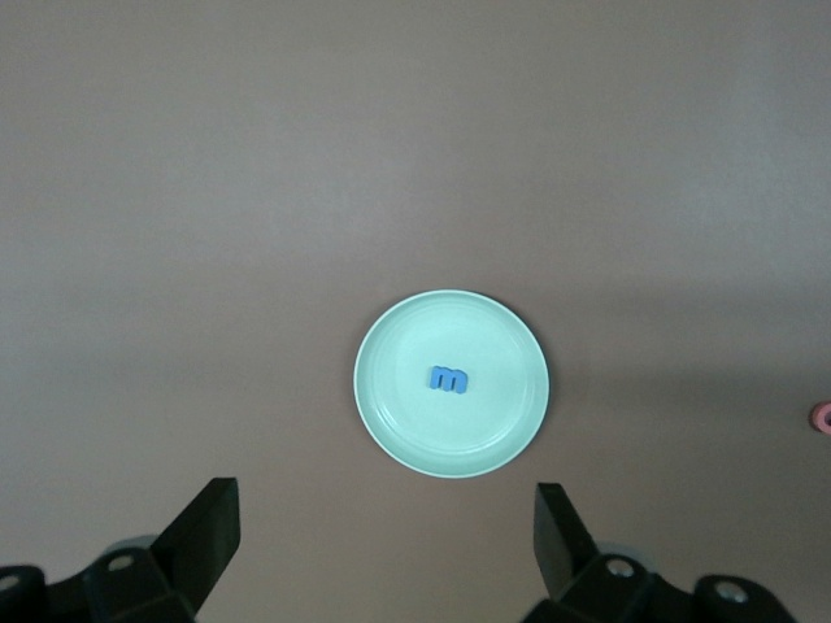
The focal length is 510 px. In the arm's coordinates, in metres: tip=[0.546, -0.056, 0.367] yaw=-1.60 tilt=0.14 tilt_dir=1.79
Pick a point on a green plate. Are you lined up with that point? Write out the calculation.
Green plate: pixel (500, 422)
Going straight down, the gripper lands at: (458, 332)
Gap right in the picture ≈ 0.044 m
Gap up in the picture ≈ -0.097 m
Picture right, in the arm's axes = (cos(yaw), sin(yaw)) = (cos(-1.60), sin(-1.60)) = (-0.029, -1.000)
Picture up, in the arm's axes = (-sin(yaw), cos(yaw)) = (1.000, -0.029)
Move = gap right · picture right + gap up · picture up = 0.044 · (-0.029, -1.000) + (-0.097) · (1.000, -0.029) = (-0.098, -0.041) m
New position = tip + move = (0.546, -0.056) + (-0.098, -0.041) = (0.448, -0.097) m
Length of the move = √((-0.098)² + (-0.041)²) = 0.106 m
Lined up (within 0.02 m)? 0.106 ≥ 0.02, so no
